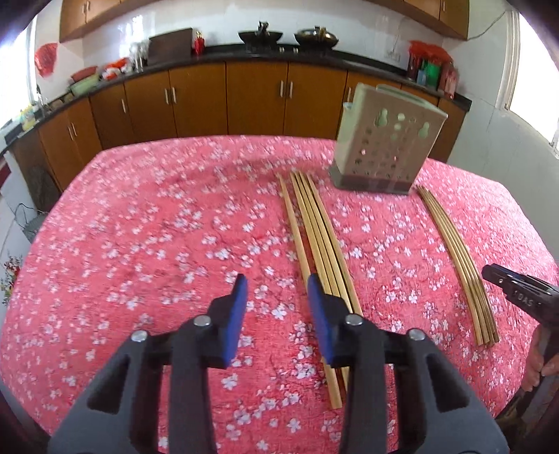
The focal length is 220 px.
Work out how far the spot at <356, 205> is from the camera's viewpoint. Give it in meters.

0.254 meters

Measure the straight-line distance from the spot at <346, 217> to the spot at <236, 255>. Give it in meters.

0.132 meters

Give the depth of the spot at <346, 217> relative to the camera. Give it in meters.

0.240 meters

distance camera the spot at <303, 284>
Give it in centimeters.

18.1 centimeters

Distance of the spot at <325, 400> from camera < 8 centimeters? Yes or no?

No

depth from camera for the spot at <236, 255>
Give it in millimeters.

196 millimeters

